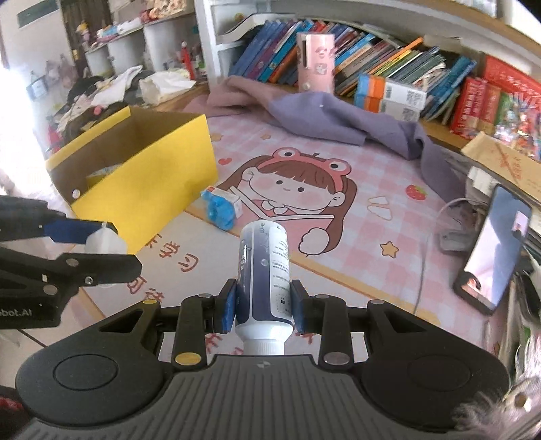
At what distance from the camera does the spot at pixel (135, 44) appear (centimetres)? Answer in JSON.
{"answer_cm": 94.4}

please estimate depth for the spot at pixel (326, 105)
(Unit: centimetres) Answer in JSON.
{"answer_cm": 43.6}

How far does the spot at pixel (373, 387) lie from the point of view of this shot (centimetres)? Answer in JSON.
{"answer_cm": 4.4}

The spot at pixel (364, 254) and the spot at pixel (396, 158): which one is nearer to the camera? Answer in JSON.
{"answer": "spot at pixel (364, 254)"}

